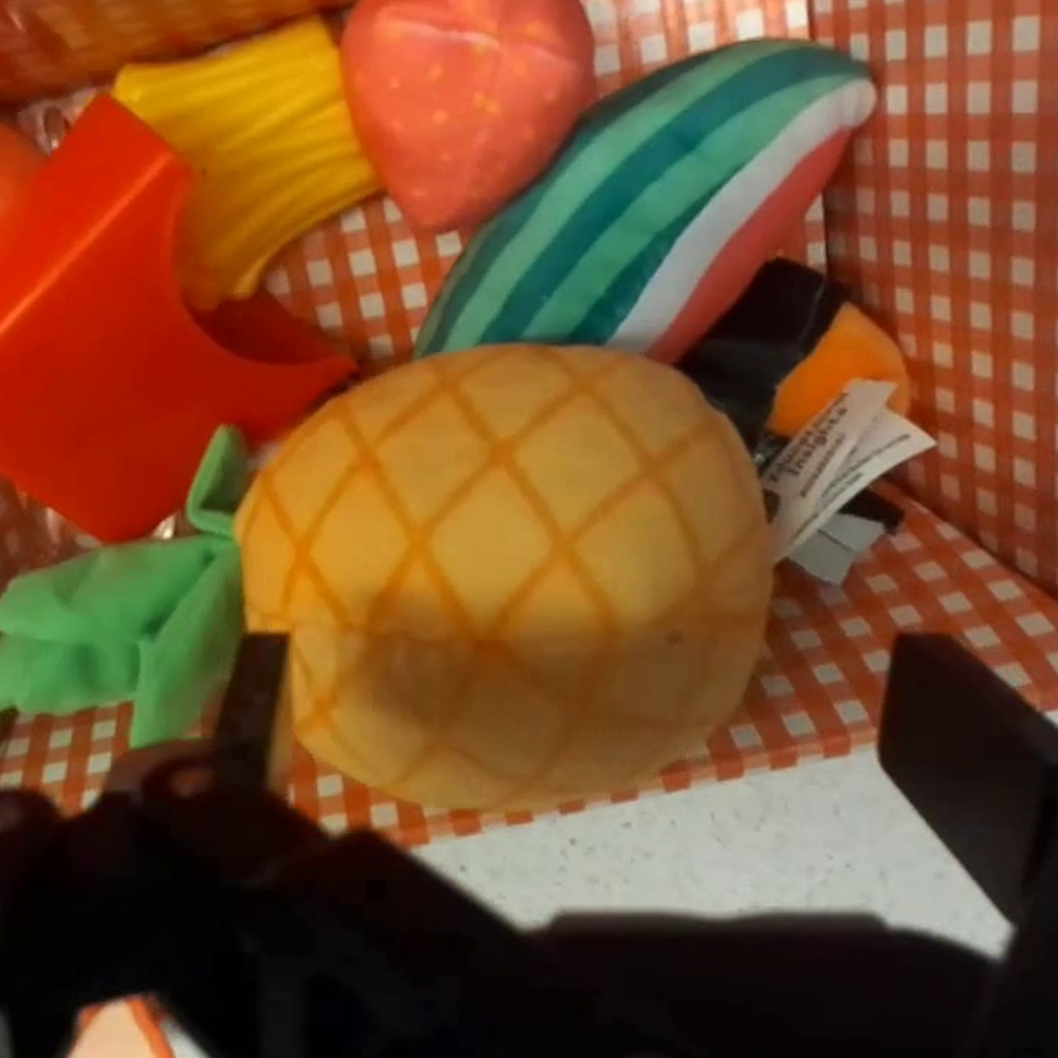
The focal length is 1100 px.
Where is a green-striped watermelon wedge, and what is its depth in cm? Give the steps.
Position in the image: (646, 201)
Edge pixels: (567, 139), (733, 297)
Apparent size = √((733 − 567)² + (297 − 139)²) = 229 px
Real size ≈ 4.5 cm
Distance from the camera = focal length × real size / apparent size = 1100 × 4.5 / 229 = 21.6 cm
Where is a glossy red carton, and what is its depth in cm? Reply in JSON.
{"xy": [80, 339], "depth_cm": 20.0}
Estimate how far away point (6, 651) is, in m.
0.228
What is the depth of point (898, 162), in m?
0.225
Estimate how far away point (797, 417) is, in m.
0.225
